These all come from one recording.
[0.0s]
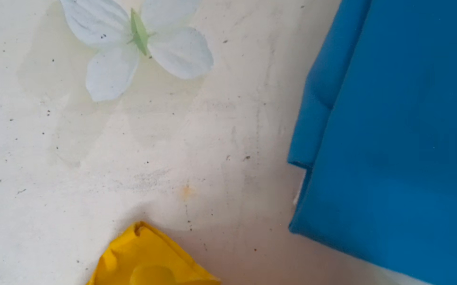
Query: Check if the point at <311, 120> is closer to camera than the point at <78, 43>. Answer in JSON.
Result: {"answer": true}
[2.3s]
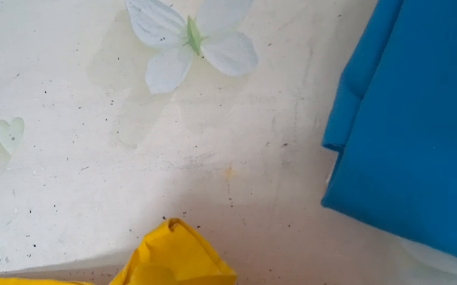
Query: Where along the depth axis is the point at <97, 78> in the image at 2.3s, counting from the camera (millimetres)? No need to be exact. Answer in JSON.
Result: {"answer_mm": 263}
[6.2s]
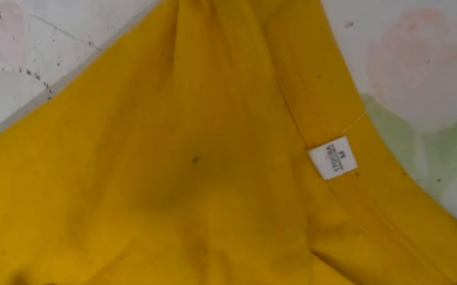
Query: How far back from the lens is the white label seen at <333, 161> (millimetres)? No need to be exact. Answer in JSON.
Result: {"answer_mm": 148}
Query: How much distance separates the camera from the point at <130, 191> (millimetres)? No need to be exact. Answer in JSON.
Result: {"answer_mm": 144}
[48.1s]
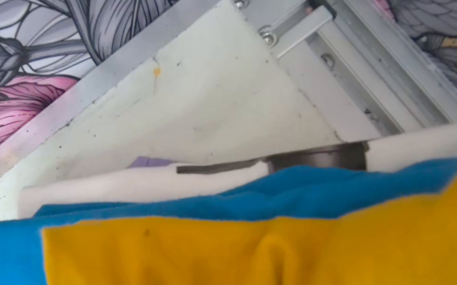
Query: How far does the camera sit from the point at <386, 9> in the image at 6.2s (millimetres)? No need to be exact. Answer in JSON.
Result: {"answer_mm": 152}
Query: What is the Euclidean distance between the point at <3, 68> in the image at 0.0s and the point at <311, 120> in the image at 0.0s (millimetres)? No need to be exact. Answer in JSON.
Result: {"answer_mm": 216}
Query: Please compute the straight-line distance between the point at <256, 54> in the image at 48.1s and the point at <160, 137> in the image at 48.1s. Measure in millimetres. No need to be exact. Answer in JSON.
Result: {"answer_mm": 69}
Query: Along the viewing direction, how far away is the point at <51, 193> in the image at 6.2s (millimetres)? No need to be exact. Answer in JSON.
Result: {"answer_mm": 138}
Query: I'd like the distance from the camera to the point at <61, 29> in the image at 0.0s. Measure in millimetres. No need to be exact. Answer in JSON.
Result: {"answer_mm": 216}
